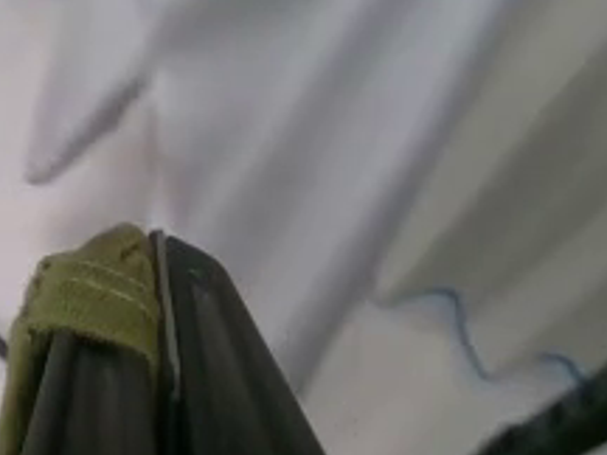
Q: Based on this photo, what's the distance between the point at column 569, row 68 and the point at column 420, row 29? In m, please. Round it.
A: About 0.77 m.
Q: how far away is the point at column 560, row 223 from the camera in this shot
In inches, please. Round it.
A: I'd say 48 in.
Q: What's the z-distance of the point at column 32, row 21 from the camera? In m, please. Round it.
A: Its depth is about 1.42 m.
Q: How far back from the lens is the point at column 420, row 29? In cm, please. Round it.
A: 36 cm or so.
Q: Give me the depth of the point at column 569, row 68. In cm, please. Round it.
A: Around 109 cm.
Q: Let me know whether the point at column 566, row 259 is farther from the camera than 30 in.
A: Yes
